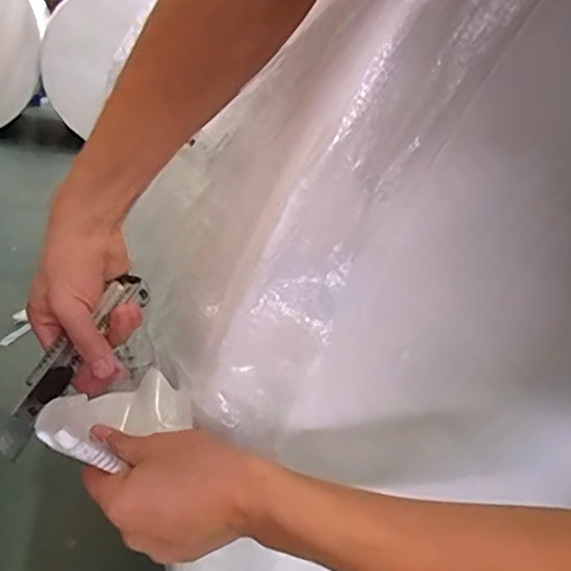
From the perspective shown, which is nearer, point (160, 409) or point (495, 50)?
point (495, 50)

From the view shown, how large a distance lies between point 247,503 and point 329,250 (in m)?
0.154

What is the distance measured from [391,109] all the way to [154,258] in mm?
309

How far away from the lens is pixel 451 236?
0.411 m

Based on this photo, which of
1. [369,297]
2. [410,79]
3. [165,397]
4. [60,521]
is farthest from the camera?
[60,521]

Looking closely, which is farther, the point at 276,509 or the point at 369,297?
the point at 369,297

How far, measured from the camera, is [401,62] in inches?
13.99

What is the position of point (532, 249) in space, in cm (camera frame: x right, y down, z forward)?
(16.4, -2.3, 43.8)

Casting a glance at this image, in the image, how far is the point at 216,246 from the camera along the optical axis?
456mm

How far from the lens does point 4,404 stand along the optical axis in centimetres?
203.5

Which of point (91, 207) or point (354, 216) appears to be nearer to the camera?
point (354, 216)

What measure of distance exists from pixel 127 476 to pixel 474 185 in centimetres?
27.7

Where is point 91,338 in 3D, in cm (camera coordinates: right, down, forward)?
(-13.8, 3.8, 43.0)

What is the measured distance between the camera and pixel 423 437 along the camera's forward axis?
0.463m

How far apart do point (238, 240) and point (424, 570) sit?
0.238m

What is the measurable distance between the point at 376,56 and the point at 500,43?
0.229 feet

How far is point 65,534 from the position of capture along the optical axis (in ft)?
4.125

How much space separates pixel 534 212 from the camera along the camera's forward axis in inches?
16.87

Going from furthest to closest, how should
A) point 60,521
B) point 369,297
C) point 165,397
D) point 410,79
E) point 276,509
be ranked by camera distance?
1. point 60,521
2. point 165,397
3. point 369,297
4. point 410,79
5. point 276,509

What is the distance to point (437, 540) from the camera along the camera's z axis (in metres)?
0.271

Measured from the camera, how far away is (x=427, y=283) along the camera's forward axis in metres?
0.417

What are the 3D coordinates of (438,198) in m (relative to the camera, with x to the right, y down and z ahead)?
(0.092, -0.052, 0.395)

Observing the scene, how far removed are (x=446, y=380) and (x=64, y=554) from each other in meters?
1.064
